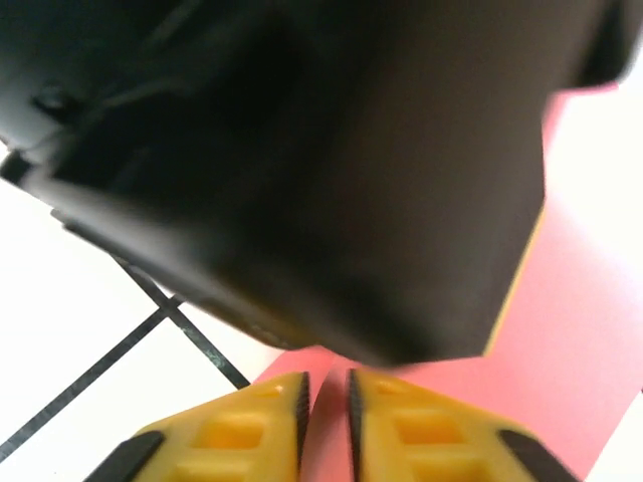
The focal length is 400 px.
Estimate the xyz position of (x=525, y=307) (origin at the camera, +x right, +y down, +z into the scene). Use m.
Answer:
(0.078, 0.024, 0.150)

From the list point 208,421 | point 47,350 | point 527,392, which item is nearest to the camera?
point 208,421

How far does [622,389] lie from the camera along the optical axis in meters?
0.146

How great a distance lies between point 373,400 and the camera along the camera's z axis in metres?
0.074

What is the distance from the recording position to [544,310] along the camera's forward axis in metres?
0.150

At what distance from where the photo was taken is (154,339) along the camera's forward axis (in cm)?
12.4

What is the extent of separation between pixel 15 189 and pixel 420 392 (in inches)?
5.56

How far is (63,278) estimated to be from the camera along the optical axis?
12.5 cm

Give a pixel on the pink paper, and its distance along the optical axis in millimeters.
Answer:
(593, 332), 150 millimeters

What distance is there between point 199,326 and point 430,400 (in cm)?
8.1

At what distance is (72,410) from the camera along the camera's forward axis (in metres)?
0.114

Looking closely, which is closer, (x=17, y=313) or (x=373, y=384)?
(x=373, y=384)

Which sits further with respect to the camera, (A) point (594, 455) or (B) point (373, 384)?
(A) point (594, 455)

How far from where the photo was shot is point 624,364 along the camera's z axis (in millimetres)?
149

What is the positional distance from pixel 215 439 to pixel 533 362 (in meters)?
0.120

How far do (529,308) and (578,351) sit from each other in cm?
2.3

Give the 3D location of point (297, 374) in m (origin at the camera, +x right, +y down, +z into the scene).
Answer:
(-0.005, 0.028, 0.087)

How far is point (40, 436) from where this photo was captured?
0.362 ft
